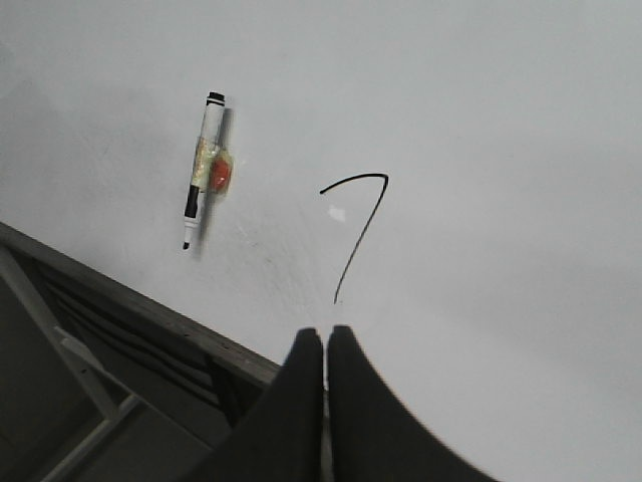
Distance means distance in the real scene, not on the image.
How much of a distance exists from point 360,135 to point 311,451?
0.319m

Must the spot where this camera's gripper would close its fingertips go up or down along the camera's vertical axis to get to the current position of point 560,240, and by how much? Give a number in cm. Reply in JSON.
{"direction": "up", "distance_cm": 2.6}

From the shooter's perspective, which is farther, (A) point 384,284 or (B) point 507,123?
(A) point 384,284

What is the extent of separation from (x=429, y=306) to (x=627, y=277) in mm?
117

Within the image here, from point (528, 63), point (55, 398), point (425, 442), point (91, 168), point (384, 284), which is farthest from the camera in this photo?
point (55, 398)

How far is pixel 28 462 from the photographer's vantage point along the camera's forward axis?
49.24 inches

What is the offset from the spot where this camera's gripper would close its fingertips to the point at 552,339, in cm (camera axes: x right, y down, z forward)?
(13.5, 3.3, 17.9)

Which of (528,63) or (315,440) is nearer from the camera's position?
(315,440)

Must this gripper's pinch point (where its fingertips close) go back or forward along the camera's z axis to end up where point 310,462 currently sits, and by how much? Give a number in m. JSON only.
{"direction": "back", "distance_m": 0.052}

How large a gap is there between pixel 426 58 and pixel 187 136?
0.764ft

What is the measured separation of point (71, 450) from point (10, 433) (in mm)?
178

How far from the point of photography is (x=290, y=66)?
1.324ft

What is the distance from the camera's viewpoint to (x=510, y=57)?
1.030ft

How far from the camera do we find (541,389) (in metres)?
0.299

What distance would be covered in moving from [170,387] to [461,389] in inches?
21.23

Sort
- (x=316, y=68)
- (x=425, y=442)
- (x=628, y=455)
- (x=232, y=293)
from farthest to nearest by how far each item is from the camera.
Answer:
(x=232, y=293)
(x=316, y=68)
(x=628, y=455)
(x=425, y=442)

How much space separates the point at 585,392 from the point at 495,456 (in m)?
0.070

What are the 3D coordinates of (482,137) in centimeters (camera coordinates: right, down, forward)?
(10.2, -6.1, 32.2)

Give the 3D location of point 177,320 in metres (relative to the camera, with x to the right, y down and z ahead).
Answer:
(-0.139, 0.085, 0.465)

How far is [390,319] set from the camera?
0.353 meters

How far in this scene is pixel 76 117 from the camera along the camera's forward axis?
551 mm

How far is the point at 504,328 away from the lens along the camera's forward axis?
0.311 metres

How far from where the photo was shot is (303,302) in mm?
393

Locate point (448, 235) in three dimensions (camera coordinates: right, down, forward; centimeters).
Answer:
(8.4, 0.3, 33.2)

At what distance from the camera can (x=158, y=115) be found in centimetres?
47.8

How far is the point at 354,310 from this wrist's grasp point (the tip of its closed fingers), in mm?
254

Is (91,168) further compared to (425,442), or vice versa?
(91,168)
